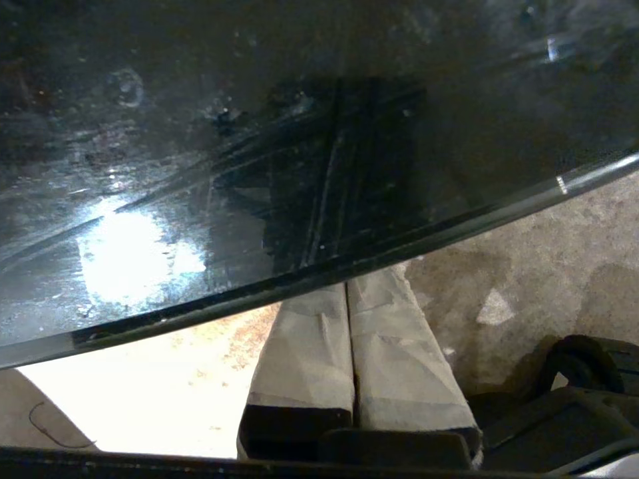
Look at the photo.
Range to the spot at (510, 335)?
Around 0.540 m
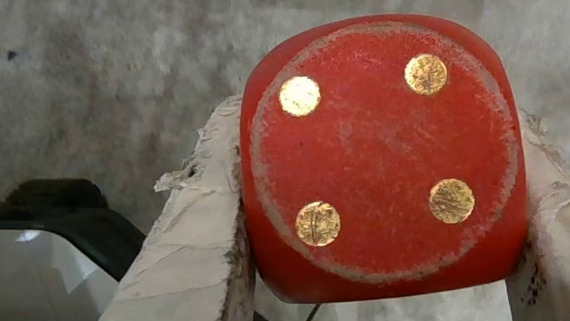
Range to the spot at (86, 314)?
Around 0.375 m
